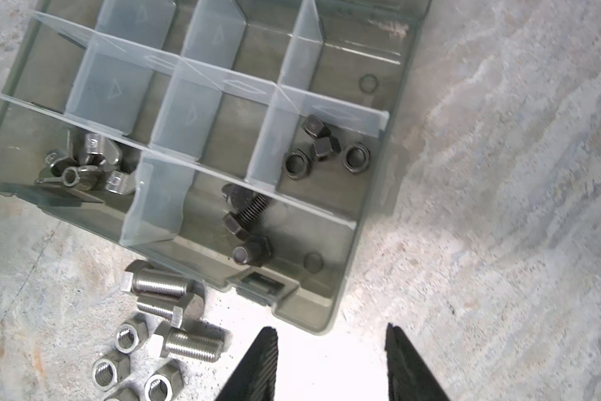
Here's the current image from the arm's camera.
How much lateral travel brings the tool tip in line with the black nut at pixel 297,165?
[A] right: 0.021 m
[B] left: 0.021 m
B
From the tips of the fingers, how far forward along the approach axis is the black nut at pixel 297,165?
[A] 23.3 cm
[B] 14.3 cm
B
